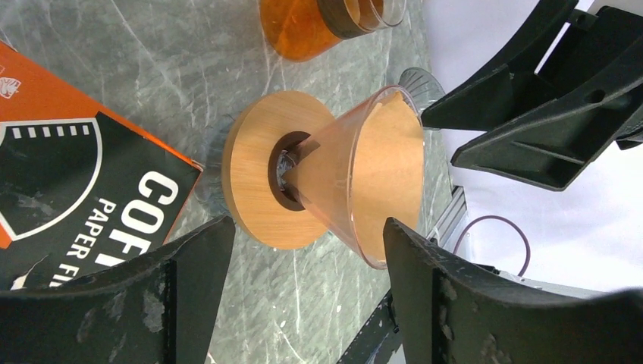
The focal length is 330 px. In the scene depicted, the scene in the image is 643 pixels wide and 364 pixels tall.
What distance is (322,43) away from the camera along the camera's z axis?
0.332 meters

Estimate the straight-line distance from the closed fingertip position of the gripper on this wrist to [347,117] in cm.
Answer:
6.8

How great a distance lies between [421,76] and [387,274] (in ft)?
1.086

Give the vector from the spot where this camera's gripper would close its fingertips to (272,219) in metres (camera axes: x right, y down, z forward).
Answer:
(-0.028, 0.008, 0.085)

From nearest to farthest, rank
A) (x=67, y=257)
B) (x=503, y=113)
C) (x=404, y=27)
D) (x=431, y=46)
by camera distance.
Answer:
(x=67, y=257), (x=503, y=113), (x=404, y=27), (x=431, y=46)

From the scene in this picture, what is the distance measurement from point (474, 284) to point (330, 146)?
125mm

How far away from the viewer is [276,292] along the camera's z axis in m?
0.383

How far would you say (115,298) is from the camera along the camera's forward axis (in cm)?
6.3

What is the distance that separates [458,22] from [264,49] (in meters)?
0.464

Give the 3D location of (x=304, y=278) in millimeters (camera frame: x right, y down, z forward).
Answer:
(-21, 120, 417)

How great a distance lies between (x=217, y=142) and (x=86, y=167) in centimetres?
13.4

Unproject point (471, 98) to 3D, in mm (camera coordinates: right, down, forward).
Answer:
(108, -62, 234)

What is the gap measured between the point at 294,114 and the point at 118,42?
148 millimetres

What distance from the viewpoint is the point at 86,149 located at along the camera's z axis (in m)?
0.191

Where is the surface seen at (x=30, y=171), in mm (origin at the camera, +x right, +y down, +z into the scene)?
(-155, -7, 173)

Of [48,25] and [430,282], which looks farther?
[48,25]

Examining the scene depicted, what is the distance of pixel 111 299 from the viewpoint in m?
0.062

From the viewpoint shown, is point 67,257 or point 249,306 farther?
point 249,306

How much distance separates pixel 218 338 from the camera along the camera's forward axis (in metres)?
0.330

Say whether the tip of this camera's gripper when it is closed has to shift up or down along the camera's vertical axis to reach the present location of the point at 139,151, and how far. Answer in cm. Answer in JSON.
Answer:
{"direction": "up", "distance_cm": 3.9}

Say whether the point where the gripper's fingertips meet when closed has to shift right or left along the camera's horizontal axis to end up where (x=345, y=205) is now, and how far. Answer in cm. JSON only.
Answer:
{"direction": "right", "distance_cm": 1.9}

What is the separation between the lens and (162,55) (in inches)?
10.78

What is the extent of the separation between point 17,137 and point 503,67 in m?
0.295

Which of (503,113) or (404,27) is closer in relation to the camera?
(503,113)

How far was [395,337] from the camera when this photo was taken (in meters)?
0.597

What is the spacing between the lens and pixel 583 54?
209mm

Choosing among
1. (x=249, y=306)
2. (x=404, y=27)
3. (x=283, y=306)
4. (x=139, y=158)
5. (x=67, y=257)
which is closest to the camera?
(x=67, y=257)
